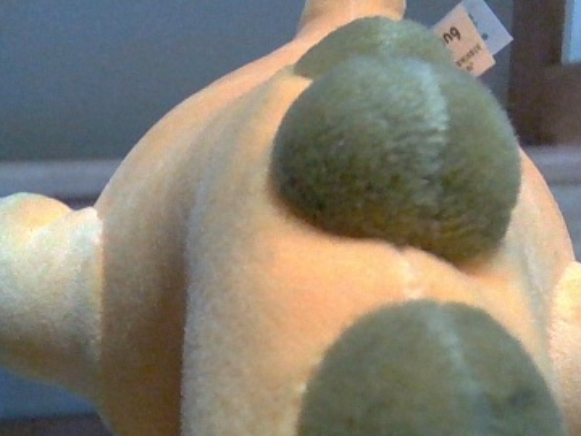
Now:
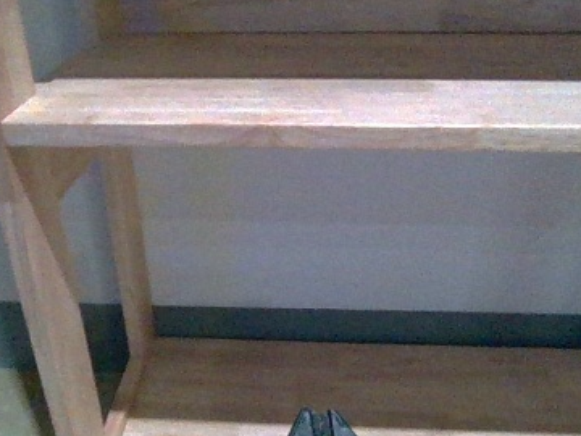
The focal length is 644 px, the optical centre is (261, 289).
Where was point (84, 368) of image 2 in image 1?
out of view
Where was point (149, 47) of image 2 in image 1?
out of view
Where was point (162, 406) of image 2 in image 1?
out of view
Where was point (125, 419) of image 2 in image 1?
out of view
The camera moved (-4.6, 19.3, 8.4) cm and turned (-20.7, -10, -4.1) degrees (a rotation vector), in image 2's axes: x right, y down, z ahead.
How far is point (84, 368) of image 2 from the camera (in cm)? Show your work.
Match in image 1: out of view, so can't triangulate
Depth by eye ≈ 59.6 cm
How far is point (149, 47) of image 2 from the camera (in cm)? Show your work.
Match in image 1: out of view, so can't triangulate
Depth by eye ≈ 59.2 cm
